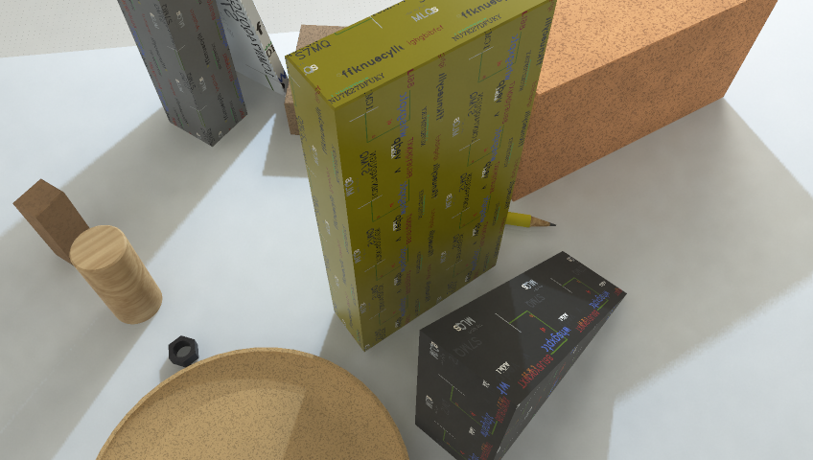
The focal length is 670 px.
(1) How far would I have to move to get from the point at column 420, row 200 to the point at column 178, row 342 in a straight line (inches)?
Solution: 7.6
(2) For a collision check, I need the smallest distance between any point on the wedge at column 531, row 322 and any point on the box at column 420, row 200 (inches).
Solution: 1.1
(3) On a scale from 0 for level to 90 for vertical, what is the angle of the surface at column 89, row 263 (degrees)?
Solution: 0
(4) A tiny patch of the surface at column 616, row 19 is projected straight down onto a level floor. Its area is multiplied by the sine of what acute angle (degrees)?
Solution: 90
